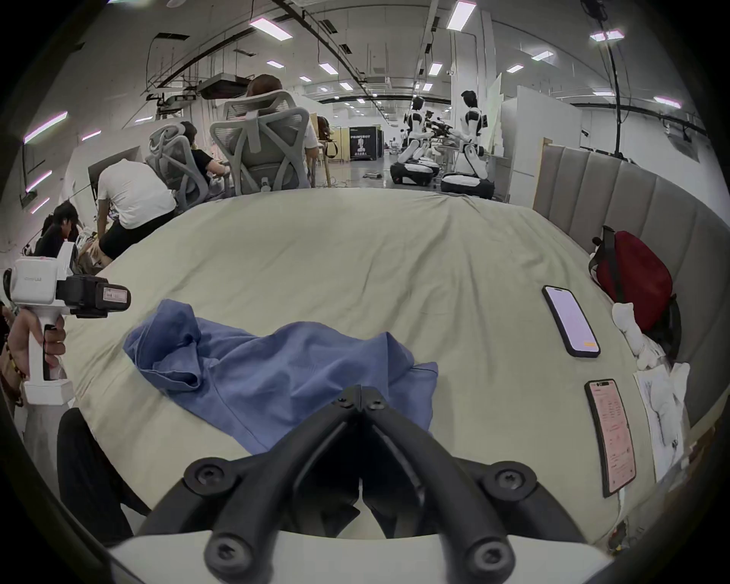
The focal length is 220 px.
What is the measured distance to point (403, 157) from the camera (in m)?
3.097

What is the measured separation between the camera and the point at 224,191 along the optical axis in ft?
4.773

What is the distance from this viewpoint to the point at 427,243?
0.450m

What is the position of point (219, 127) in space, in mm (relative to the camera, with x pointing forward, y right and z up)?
(685, -707, 796)

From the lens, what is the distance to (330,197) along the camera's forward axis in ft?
2.647

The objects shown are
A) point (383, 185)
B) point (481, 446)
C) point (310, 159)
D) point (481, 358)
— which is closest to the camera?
point (481, 446)

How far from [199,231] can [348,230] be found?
0.588 meters

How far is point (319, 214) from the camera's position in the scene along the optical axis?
63.3 centimetres

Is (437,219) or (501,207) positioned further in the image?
(501,207)

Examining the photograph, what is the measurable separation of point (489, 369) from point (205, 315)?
41.0 cm

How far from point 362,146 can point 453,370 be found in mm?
7195

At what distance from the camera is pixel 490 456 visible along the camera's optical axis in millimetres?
138

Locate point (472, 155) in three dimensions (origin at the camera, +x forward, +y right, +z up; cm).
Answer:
(216.8, 135.1, 173.3)

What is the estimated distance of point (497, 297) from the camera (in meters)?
0.310

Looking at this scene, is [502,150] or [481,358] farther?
[502,150]

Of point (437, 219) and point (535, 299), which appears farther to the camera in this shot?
point (437, 219)

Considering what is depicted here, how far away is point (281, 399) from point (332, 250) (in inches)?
12.83

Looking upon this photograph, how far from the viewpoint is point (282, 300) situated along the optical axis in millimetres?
313

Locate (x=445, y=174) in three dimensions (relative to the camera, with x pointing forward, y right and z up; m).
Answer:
(2.495, 1.077, 1.571)

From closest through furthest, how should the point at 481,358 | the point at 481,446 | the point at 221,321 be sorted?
the point at 481,446
the point at 481,358
the point at 221,321

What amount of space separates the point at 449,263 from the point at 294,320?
0.956 ft

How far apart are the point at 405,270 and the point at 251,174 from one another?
1118mm

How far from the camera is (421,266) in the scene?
15.00 inches
